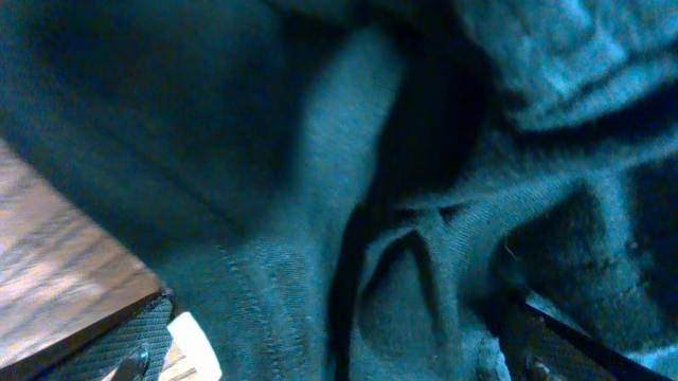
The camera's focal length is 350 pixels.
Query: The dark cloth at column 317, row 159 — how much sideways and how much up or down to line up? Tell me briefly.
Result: Shift 5 millimeters to the left and 42 millimeters up.
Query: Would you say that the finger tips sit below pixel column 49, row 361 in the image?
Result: No.
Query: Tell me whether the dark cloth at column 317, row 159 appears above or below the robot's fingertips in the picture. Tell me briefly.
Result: In the picture, the dark cloth at column 317, row 159 is above the robot's fingertips.
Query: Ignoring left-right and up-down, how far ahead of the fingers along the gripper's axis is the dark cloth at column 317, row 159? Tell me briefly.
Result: Approx. 9 millimeters.
